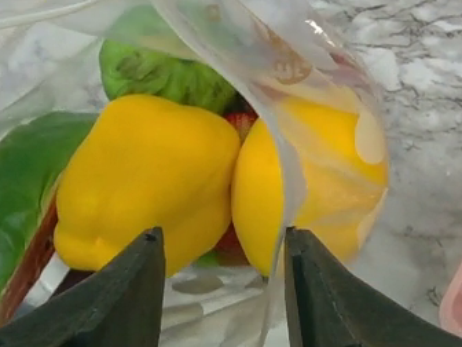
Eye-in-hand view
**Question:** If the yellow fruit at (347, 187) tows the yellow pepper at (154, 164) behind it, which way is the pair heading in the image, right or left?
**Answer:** Right.

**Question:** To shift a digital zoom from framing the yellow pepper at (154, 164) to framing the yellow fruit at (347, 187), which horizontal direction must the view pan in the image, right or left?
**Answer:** Right.

